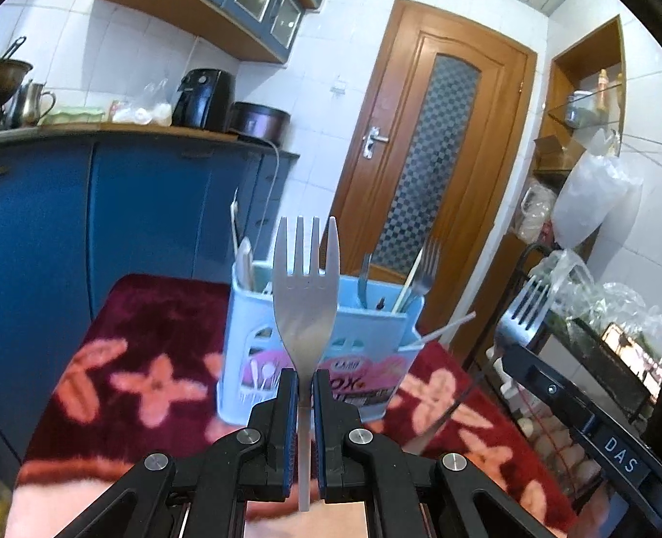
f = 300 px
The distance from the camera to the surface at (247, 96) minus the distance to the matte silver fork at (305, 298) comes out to 1.42 m.
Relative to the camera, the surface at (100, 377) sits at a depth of 0.22 m.
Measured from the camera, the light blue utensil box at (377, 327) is 0.24 m away.
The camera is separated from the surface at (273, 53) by 1.27 m.
